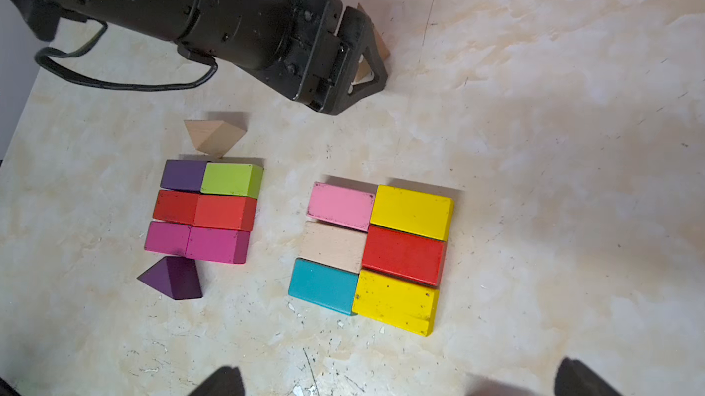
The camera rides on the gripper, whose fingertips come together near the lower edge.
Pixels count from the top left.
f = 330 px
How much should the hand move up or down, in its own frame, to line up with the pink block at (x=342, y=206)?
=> Down: 5 centimeters
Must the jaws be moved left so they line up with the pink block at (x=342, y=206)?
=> Yes
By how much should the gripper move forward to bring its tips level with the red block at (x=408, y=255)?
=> 14 centimeters
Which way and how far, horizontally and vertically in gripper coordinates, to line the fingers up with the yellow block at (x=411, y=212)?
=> Right: 1 centimeter and down: 4 centimeters
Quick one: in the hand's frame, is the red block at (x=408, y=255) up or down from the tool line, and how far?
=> Down: 7 centimeters
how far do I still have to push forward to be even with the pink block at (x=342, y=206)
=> 18 centimeters
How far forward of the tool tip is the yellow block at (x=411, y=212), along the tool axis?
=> 16 centimeters
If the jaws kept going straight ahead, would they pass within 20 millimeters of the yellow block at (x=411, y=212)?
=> No
